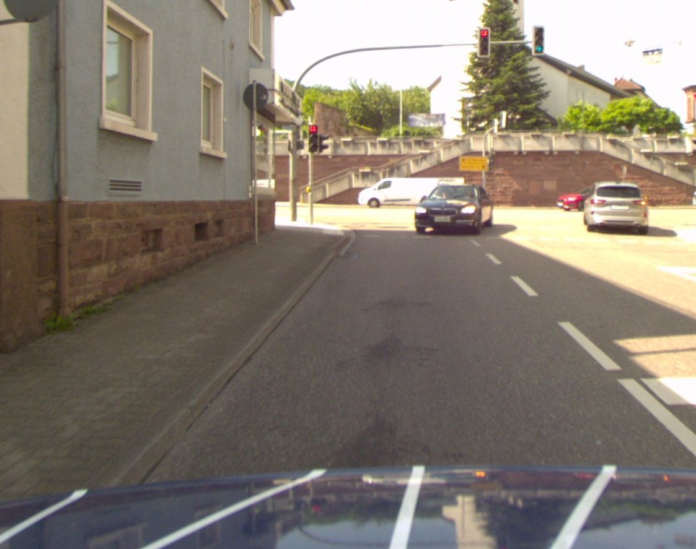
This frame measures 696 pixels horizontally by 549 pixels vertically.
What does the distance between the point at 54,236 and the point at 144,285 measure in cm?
200

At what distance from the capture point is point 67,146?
592 centimetres

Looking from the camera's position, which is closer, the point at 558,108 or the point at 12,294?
the point at 12,294

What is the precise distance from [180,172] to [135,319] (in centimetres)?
303

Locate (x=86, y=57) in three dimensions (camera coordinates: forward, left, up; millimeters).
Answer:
(6749, 3031, 2565)

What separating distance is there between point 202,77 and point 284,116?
4.39 meters

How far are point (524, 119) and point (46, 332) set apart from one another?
42950 millimetres

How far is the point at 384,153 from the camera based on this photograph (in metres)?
41.8

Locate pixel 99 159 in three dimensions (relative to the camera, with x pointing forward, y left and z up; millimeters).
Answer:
(6585, 2725, 1316)

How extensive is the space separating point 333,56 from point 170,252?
1274 cm

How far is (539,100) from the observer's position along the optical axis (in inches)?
1735

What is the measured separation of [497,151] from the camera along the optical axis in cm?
3827

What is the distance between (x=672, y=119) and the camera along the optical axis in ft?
159

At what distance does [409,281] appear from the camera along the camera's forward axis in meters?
9.31

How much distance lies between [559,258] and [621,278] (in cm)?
256

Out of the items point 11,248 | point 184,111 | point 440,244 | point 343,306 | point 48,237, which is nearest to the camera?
point 11,248

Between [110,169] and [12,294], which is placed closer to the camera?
[12,294]

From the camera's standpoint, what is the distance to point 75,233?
20.1 ft

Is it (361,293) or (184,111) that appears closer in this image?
(361,293)

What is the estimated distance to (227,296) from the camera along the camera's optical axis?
795 centimetres

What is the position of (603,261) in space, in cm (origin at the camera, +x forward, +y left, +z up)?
(1093, -518, 24)

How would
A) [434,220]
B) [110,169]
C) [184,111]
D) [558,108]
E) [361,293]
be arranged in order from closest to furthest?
[110,169] < [361,293] < [184,111] < [434,220] < [558,108]

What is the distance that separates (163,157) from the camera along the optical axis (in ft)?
27.3
